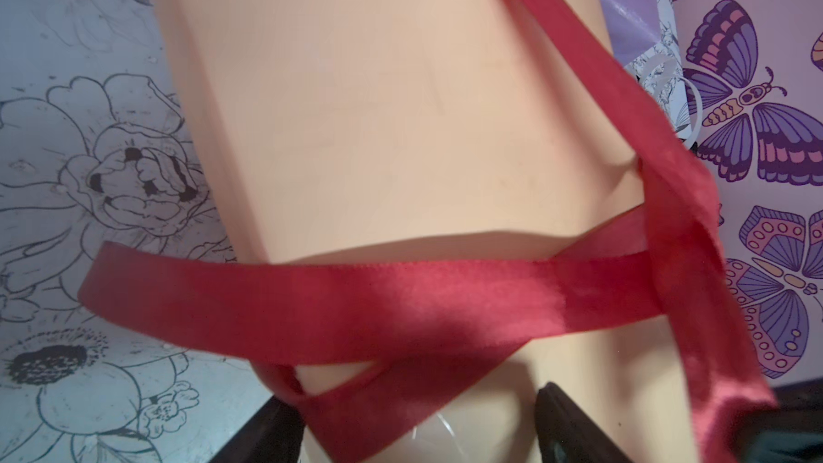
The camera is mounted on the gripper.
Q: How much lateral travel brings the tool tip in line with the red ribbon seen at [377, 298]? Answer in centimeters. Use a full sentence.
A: To be in line with the red ribbon seen at [377, 298], the fingertips should slide 1.0 centimeters left.
